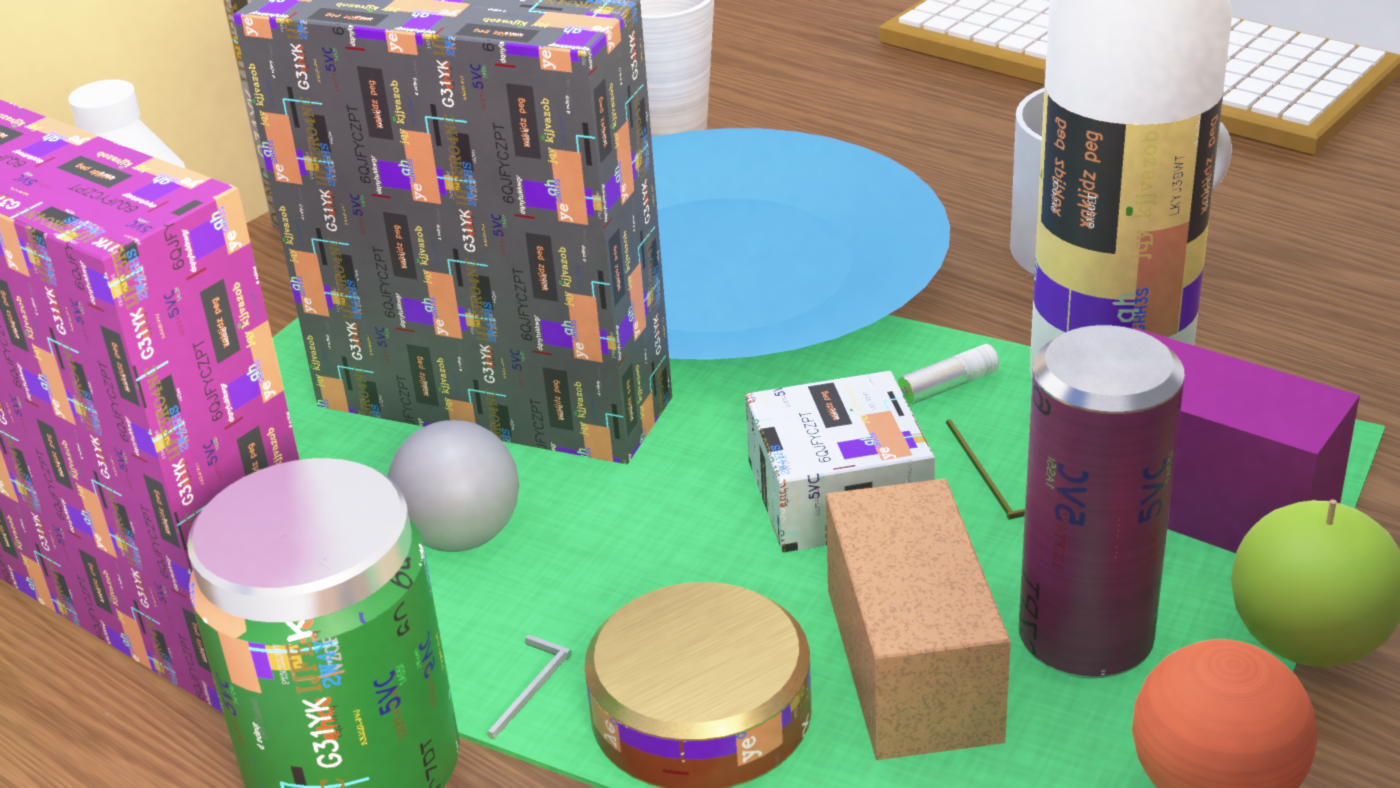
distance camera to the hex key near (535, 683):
0.720 m
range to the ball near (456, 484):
0.761 m
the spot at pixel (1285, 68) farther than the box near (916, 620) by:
0.444 m
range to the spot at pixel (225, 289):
0.647 m
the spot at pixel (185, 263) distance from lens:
0.628 m
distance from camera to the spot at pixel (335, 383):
0.880 m
